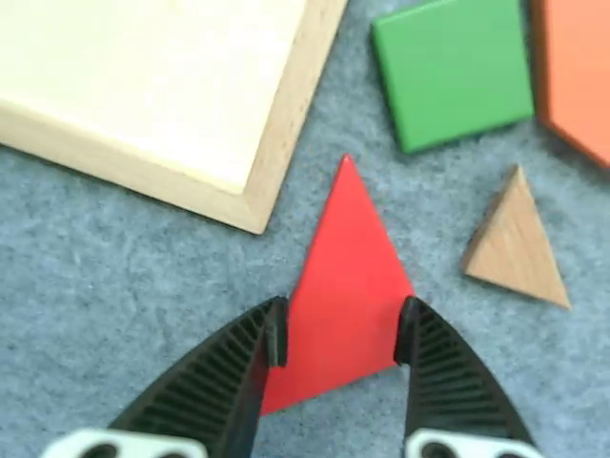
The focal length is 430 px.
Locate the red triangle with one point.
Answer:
(343, 259)

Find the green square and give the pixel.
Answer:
[453, 67]

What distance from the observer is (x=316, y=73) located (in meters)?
0.11

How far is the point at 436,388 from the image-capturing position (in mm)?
89

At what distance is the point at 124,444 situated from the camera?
7.0 cm

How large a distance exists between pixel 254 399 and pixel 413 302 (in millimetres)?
50

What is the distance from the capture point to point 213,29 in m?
0.12

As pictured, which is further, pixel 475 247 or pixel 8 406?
pixel 8 406

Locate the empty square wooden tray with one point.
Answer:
[277, 143]

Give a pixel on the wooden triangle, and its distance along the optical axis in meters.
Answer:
[515, 243], 0.127 meters

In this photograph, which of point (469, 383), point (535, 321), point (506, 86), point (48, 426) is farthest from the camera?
point (48, 426)

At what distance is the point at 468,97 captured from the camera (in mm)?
115

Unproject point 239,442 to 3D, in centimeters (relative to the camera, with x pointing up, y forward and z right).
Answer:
(-4.2, 8.5, -1.5)

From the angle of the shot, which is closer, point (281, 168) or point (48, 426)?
point (281, 168)

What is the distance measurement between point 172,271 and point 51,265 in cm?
4.1

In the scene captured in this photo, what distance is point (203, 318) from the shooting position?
0.15m

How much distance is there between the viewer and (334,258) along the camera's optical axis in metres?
0.13

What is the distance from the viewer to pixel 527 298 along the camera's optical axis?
0.14 meters

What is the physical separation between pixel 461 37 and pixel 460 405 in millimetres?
87

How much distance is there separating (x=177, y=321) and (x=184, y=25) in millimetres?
94

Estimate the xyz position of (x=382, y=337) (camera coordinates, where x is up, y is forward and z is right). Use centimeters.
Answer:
(-3.5, 13.9, 2.2)
